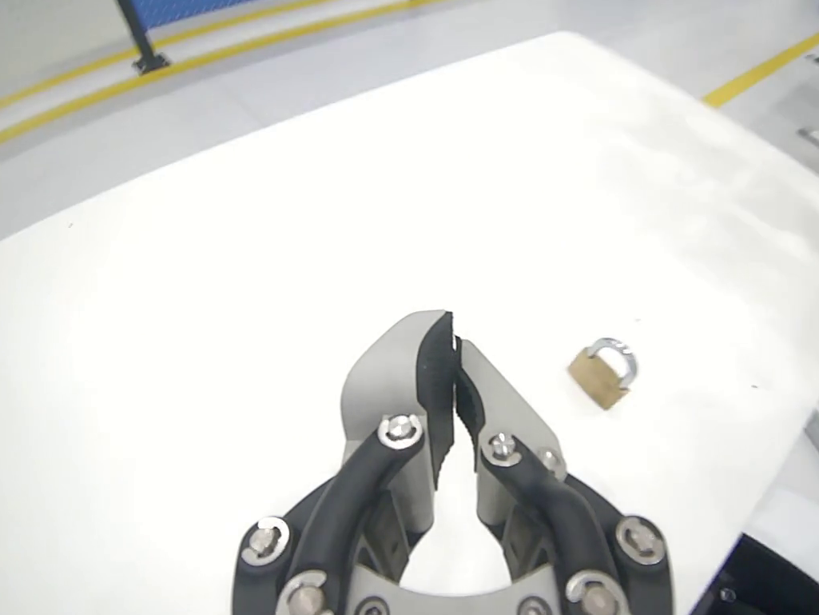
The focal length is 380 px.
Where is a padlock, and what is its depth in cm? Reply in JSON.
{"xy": [591, 370], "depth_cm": 28.2}
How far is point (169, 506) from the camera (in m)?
0.232
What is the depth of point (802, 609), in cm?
48.3
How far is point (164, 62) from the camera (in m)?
1.482
